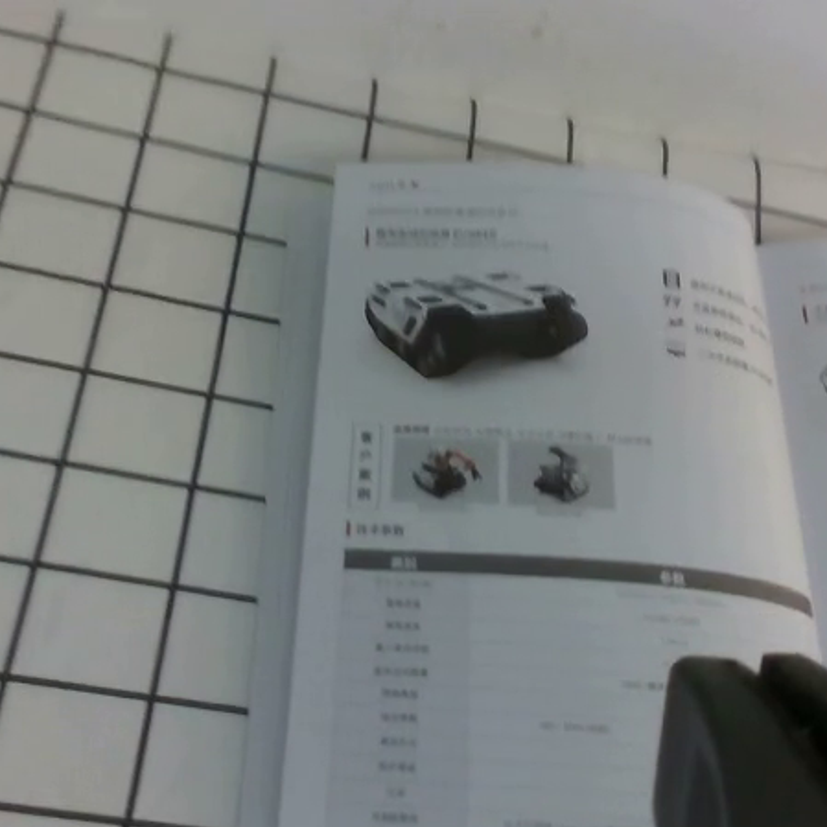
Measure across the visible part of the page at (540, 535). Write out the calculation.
True span ≈ 19.3 cm
Edge pixels: (307, 515), (802, 558)
Span in pixels = sqrt((802 - 307)^2 + (558 - 515)^2) = 497 px
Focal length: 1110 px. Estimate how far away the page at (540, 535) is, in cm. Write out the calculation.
Depth = focal length * true span / span in pixels = 1110 * 19.3 / 497 = 43.1 cm
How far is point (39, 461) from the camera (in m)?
0.400
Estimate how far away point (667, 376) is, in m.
0.450
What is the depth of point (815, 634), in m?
0.421
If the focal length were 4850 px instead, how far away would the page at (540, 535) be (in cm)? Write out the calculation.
Depth = focal length * true span / span in pixels = 4850 * 19.3 / 497 = 188.3 cm
